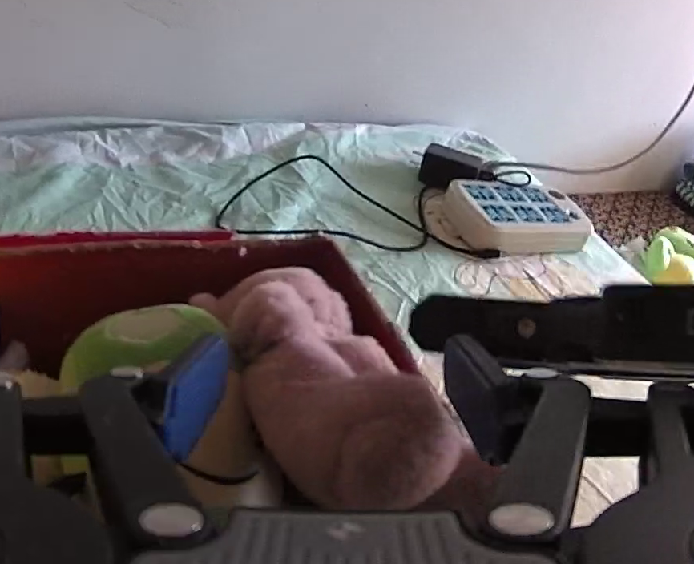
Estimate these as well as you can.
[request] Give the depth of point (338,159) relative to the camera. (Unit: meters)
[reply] 0.642 m
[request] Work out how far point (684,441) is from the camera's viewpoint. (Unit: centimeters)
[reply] 7.8 cm
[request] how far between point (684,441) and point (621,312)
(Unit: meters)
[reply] 0.046 m
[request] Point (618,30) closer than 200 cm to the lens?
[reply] yes
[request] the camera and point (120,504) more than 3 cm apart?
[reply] yes
